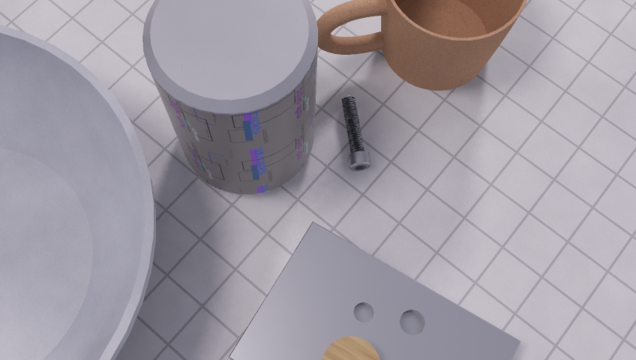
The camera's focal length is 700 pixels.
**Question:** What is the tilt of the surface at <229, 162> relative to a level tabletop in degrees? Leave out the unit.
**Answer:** 90

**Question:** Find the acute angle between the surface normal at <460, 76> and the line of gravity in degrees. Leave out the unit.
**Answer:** 84

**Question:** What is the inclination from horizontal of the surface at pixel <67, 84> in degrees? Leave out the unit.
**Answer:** 67

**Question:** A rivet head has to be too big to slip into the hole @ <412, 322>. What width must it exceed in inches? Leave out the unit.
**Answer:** 0.5

